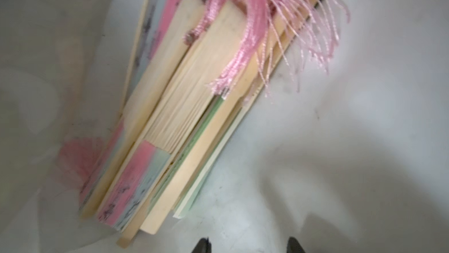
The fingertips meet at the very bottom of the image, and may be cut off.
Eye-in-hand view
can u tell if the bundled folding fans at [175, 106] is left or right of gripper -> left
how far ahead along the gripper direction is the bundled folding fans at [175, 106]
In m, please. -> 0.062
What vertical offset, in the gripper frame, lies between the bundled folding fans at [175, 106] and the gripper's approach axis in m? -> up: 0.050
